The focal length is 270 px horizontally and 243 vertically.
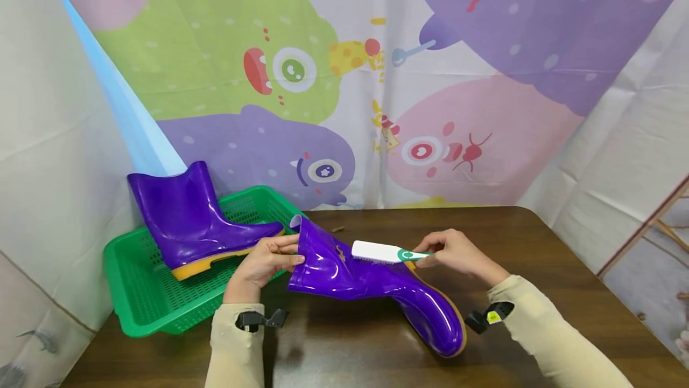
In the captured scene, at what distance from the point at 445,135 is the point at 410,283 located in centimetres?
35.0

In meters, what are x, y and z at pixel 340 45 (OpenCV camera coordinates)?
(-0.011, -0.286, 0.469)

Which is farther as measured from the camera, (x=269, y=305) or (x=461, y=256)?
(x=269, y=305)

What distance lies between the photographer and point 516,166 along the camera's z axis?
671 mm

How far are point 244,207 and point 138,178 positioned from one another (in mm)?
226

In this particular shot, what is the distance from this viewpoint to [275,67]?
0.485 m

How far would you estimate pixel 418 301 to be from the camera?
449 mm

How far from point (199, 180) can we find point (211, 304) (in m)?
0.305

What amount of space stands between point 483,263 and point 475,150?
33.4cm

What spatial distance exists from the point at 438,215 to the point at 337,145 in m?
0.396

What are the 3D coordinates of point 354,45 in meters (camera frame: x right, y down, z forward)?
(0.013, -0.292, 0.478)

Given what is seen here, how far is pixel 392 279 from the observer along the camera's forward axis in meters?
0.466

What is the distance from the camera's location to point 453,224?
2.552 ft

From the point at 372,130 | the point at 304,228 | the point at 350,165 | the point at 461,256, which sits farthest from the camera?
the point at 350,165

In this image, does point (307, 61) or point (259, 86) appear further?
point (259, 86)

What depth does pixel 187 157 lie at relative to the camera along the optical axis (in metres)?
0.636

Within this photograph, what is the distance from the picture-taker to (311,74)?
0.486 meters

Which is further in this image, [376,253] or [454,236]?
[376,253]

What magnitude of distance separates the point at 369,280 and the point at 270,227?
0.283m

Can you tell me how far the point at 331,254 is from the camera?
1.464 ft

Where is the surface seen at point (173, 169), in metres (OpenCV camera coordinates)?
(-0.410, -0.067, 0.639)

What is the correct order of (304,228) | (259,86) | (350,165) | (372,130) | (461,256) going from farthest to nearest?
1. (350,165)
2. (372,130)
3. (259,86)
4. (304,228)
5. (461,256)

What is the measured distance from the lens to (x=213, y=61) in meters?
0.478
